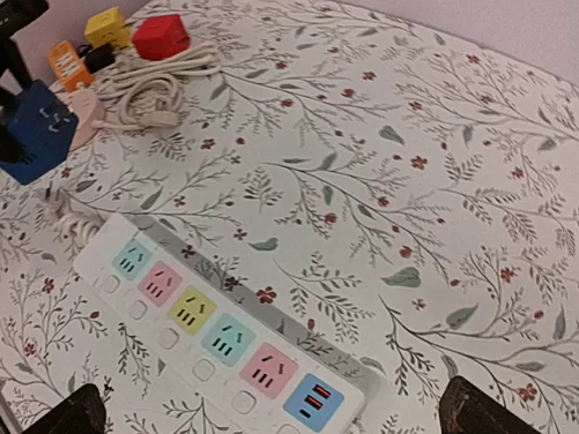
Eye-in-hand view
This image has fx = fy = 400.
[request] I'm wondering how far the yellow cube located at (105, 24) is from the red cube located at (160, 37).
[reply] 15.3 cm
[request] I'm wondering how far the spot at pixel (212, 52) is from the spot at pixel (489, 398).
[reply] 51.9 cm
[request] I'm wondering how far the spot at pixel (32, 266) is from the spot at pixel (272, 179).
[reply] 30.5 cm
